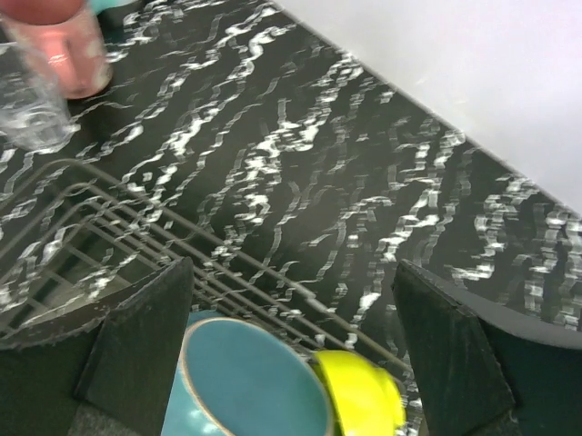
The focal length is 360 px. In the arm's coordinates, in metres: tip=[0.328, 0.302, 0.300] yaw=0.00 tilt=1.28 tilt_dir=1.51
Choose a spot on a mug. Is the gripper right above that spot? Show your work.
Mug: pixel (68, 50)
Going straight down, the gripper lands at: (244, 328)
Gap right in the image ≈ -0.206 m
Gap up in the image ≈ 0.278 m
Image right, in the arm's axes = (cos(yaw), sin(yaw)) = (cos(0.00), sin(0.00)) = (1.000, 0.000)
Image up, in the arm's axes = (-sin(yaw), cos(yaw)) = (0.000, 1.000)
Move = gap right × image right + gap up × image up = -0.206 × (1.000, 0.000) + 0.278 × (0.000, 1.000) = (-0.206, 0.278) m
Goal = tip + move = (0.328, 0.302) + (-0.206, 0.278) = (0.122, 0.580) m
Length of the move = √((-0.206)² + 0.278²) = 0.346 m
Lined up (within 0.02 m)? 0.346 ≥ 0.02, so no
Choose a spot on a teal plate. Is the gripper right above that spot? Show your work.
Teal plate: pixel (255, 381)
Going straight down, the gripper lands at: (244, 328)
Gap right in the image ≈ 0.007 m
Gap up in the image ≈ -0.047 m
Image right, in the arm's axes = (cos(yaw), sin(yaw)) = (cos(0.00), sin(0.00)) = (1.000, 0.000)
Image up, in the arm's axes = (-sin(yaw), cos(yaw)) = (0.000, 1.000)
Move = gap right × image right + gap up × image up = 0.007 × (1.000, 0.000) + (-0.047) × (0.000, 1.000) = (0.007, -0.047) m
Goal = tip + move = (0.328, 0.302) + (0.007, -0.047) = (0.335, 0.255) m
Length of the move = √(0.007² + (-0.047)²) = 0.048 m
Lined up (within 0.02 m)? 0.048 ≥ 0.02, so no
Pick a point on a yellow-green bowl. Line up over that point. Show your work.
Yellow-green bowl: pixel (364, 395)
Going straight down, the gripper lands at: (244, 328)
Gap right in the image ≈ 0.095 m
Gap up in the image ≈ -0.057 m
Image right, in the arm's axes = (cos(yaw), sin(yaw)) = (cos(0.00), sin(0.00)) = (1.000, 0.000)
Image up, in the arm's axes = (-sin(yaw), cos(yaw)) = (0.000, 1.000)
Move = gap right × image right + gap up × image up = 0.095 × (1.000, 0.000) + (-0.057) × (0.000, 1.000) = (0.095, -0.057) m
Goal = tip + move = (0.328, 0.302) + (0.095, -0.057) = (0.423, 0.245) m
Length of the move = √(0.095² + (-0.057)²) = 0.111 m
Already lined up (within 0.02 m)? 0.111 ≥ 0.02, so no
